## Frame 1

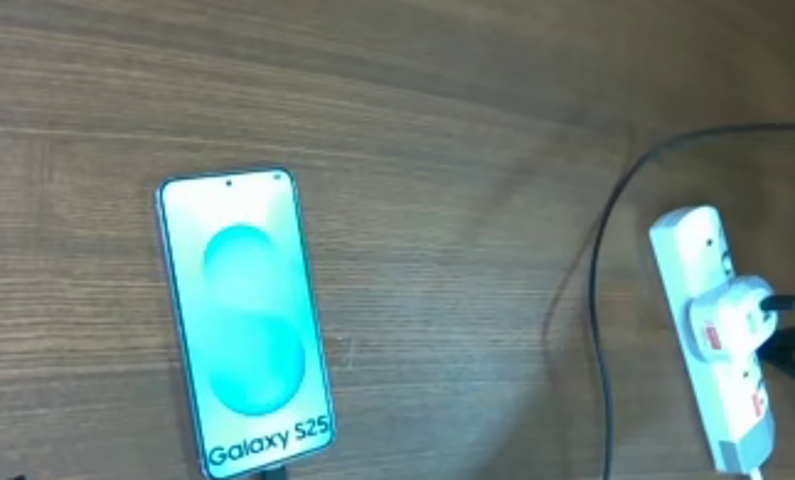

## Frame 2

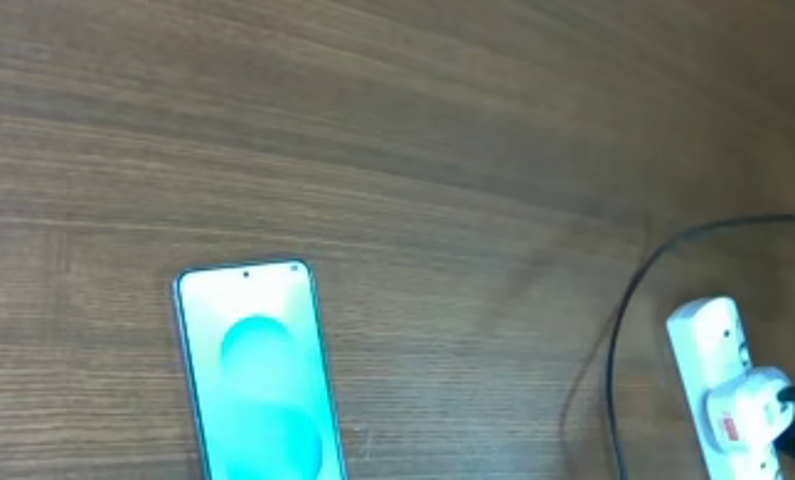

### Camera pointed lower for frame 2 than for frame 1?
no

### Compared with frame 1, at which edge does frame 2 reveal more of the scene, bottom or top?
top

